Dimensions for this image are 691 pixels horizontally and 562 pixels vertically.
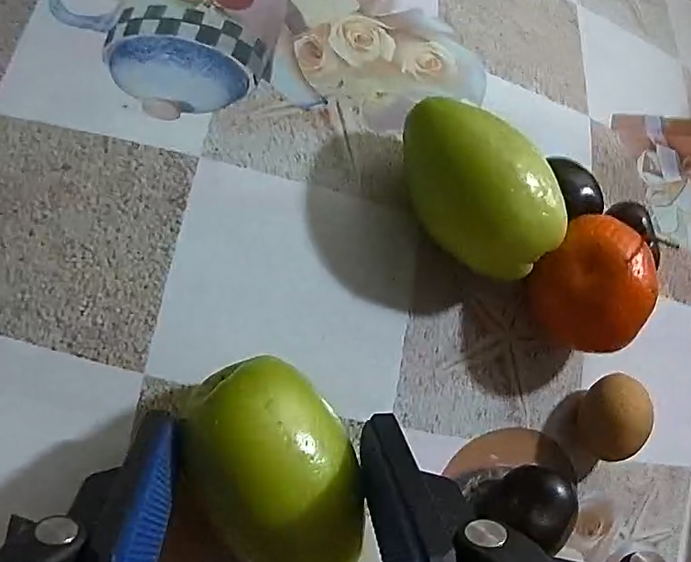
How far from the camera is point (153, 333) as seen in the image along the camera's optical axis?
136mm

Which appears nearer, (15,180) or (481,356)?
(15,180)

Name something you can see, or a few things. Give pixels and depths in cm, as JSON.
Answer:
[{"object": "green fruit", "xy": [273, 494], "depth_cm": 10.0}, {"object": "small brown fruit", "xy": [610, 412], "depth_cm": 14.8}]

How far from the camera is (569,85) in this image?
198 millimetres

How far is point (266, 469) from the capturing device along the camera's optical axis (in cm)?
10.1

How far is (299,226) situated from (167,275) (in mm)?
38

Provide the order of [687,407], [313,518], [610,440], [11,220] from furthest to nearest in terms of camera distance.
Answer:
[687,407] → [610,440] → [11,220] → [313,518]

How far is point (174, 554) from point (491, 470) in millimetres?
92

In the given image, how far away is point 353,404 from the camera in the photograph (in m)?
0.147

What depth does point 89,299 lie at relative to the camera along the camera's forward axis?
133 millimetres

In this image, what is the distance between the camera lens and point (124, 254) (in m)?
0.138

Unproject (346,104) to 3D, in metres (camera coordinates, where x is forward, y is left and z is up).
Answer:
(0.167, -0.001, 0.054)

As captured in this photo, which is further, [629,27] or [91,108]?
[629,27]

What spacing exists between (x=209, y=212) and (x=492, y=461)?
4.24 inches

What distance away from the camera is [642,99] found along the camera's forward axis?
0.210 meters

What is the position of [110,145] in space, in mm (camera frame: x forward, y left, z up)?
(143, 65, 38)

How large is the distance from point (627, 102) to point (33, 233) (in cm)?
22.3

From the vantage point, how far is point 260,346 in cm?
14.3
